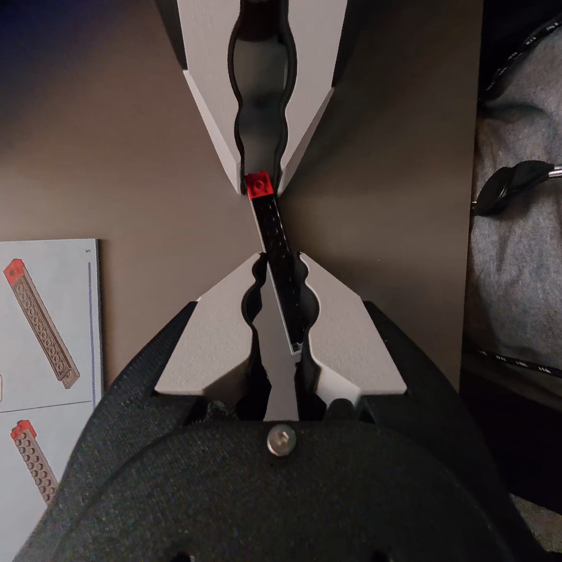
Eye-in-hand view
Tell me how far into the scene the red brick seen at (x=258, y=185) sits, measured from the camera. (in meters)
0.154m

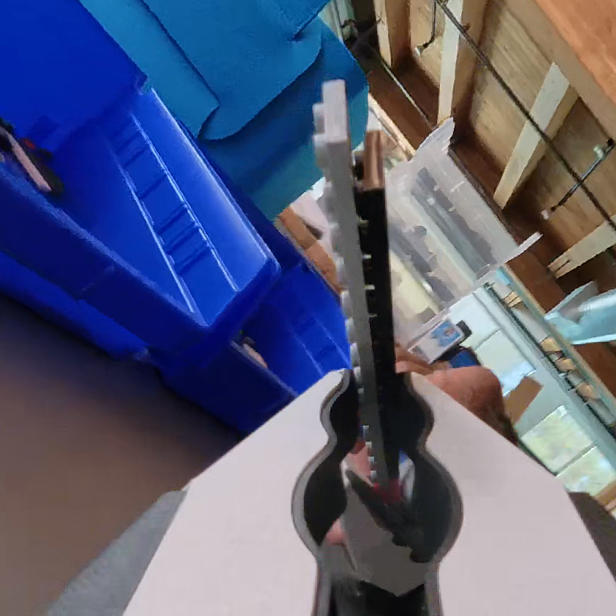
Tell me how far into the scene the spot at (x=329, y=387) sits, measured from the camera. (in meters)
0.122m

